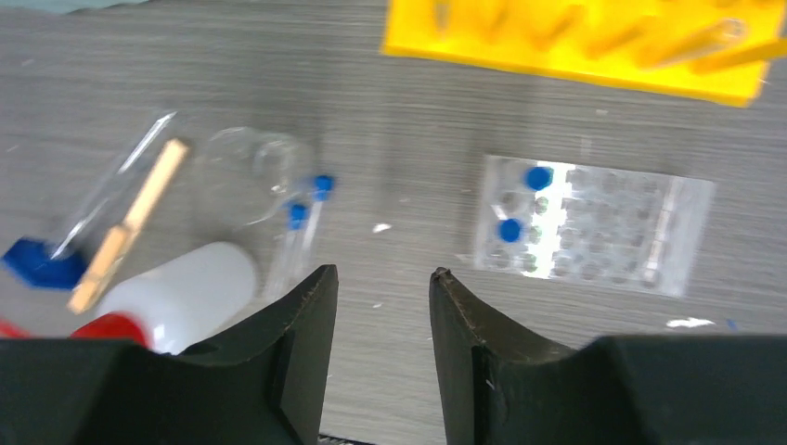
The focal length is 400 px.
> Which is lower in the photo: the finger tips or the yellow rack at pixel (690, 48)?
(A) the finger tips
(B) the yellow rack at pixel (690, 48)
(A) the finger tips
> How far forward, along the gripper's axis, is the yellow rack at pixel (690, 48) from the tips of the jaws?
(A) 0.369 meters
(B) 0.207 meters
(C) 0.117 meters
(C) 0.117 meters
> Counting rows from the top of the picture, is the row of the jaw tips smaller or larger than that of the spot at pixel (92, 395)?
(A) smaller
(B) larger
(A) smaller
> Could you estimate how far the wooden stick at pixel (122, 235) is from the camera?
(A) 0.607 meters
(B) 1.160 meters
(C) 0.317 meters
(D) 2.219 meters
(C) 0.317 meters
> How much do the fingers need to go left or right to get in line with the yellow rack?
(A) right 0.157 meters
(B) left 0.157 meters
(A) right 0.157 meters
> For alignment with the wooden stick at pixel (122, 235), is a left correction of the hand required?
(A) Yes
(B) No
(A) Yes
